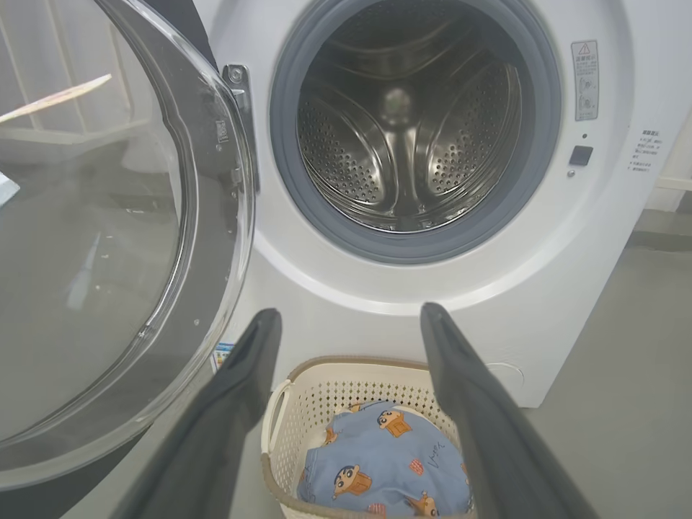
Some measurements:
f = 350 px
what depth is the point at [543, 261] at The point at [543, 261] sits about 45.3 centimetres away.
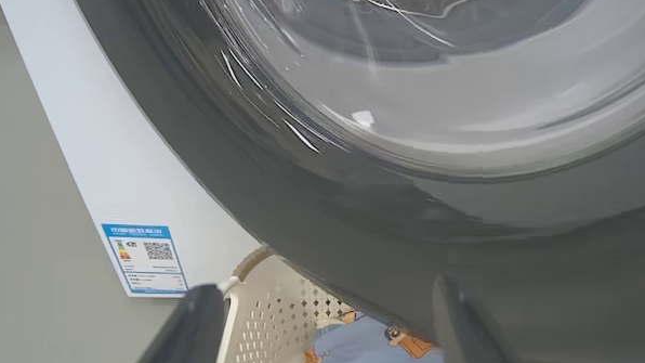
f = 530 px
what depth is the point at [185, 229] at The point at [185, 229] sits about 51.1 centimetres away.
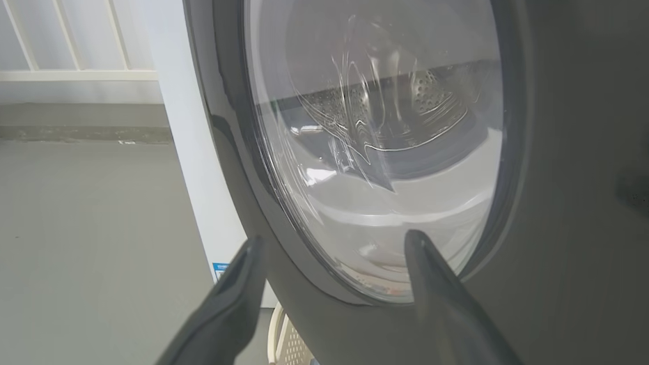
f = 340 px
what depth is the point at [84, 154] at The point at [84, 154] sits about 120.0 centimetres away.
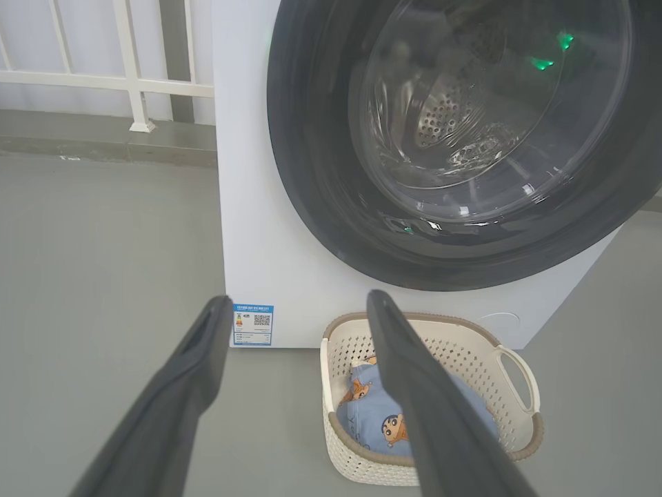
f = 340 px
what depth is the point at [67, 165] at The point at [67, 165] sits about 98.0 centimetres away.
